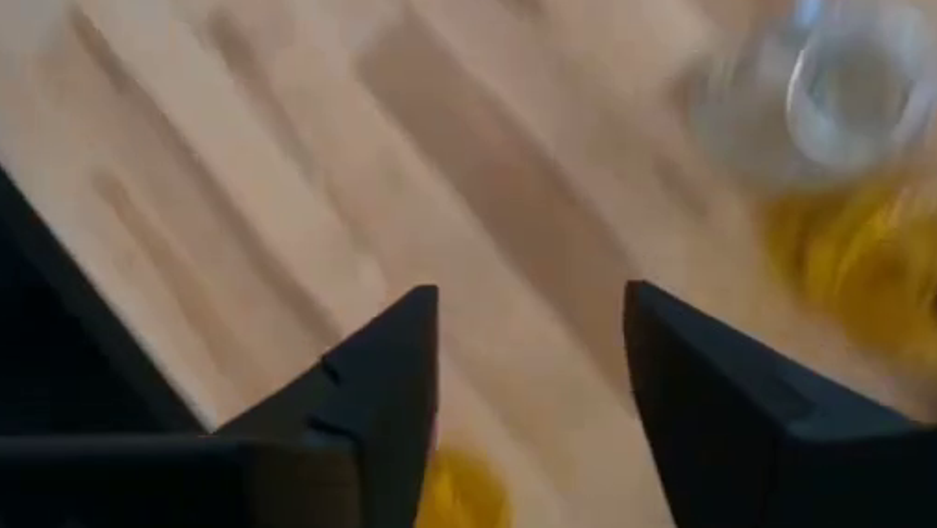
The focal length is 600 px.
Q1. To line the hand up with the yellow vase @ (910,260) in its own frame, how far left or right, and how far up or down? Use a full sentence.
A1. It's 15.5 cm to the right and 4.4 cm down in the gripper's frame.

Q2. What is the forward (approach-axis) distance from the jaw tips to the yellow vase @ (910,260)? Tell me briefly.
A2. Something like 11.1 cm.

